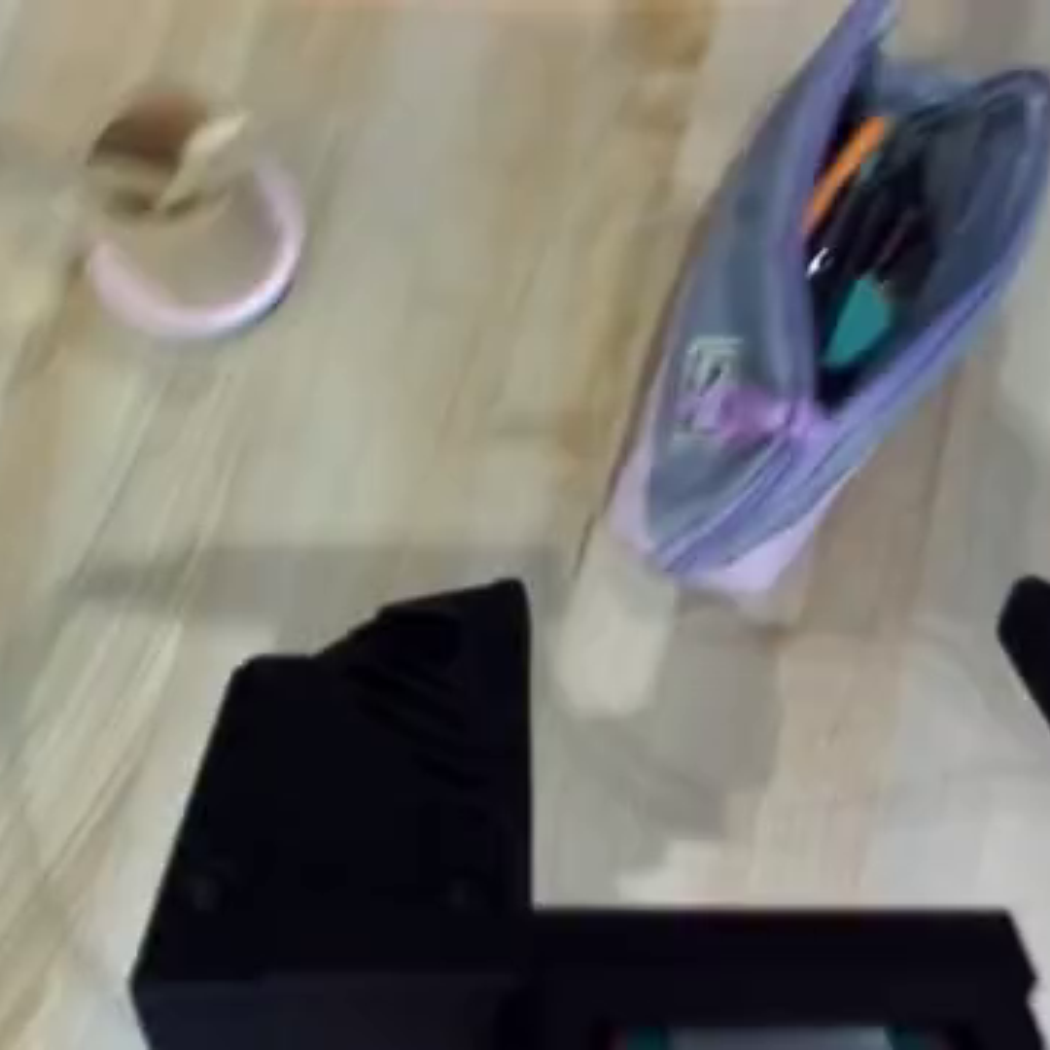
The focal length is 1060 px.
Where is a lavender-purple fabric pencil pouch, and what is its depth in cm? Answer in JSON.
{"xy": [724, 392], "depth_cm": 35.9}
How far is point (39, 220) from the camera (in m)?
0.418
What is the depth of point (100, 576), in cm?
39.9
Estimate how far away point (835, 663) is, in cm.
42.2
